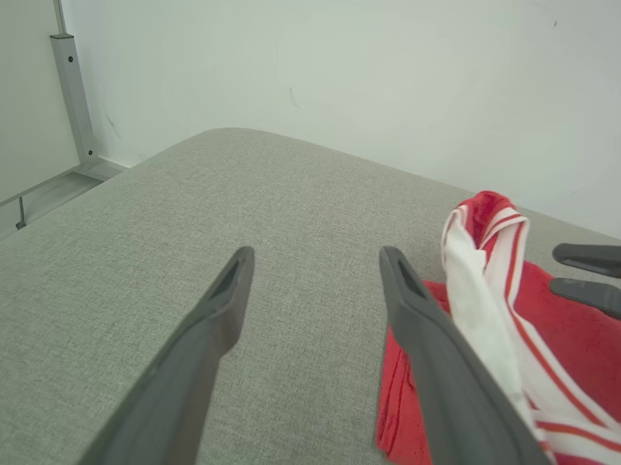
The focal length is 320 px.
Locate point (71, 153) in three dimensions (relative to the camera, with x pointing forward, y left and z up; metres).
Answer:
(0.701, 0.550, 0.182)

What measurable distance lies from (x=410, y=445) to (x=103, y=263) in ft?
0.746

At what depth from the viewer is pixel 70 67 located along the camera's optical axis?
2.005 feet

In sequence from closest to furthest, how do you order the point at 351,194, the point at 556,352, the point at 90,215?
the point at 556,352 < the point at 90,215 < the point at 351,194

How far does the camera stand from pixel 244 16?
0.539m

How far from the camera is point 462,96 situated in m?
0.518

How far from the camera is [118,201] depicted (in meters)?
0.286

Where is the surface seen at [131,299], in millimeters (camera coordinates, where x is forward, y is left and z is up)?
(205, 117, -44)

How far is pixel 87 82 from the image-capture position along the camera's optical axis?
2.257 ft

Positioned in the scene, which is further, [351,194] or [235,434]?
[351,194]

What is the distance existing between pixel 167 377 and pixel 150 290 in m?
0.170

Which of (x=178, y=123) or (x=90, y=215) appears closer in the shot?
(x=90, y=215)

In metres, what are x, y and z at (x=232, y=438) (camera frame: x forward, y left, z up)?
(0.159, 0.040, -0.105)

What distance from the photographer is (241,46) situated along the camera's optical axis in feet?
1.861

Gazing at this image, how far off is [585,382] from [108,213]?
381 millimetres

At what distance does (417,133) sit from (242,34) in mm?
366

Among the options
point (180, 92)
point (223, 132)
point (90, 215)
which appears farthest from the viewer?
point (180, 92)

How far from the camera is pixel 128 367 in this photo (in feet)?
0.572

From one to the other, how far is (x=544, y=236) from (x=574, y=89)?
0.304 m

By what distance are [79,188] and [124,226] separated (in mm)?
693

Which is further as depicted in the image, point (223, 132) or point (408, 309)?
point (223, 132)

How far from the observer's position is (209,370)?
0.072 m

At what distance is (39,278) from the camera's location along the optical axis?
0.209 metres
